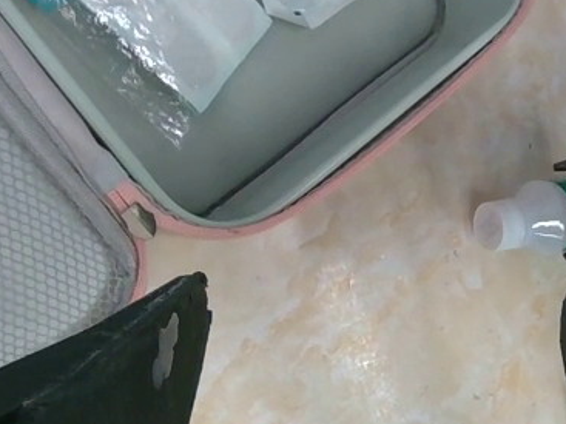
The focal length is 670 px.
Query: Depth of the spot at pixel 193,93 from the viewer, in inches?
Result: Looks like 12.4 inches.
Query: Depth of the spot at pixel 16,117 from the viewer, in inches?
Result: Looks like 9.1 inches.
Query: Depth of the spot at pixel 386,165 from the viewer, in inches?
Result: Looks like 14.7 inches.
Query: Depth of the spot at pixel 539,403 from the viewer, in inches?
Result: Looks like 16.1 inches.
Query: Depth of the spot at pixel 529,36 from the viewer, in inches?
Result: Looks like 16.3 inches.
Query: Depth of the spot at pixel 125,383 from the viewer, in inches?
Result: Looks like 4.3 inches.
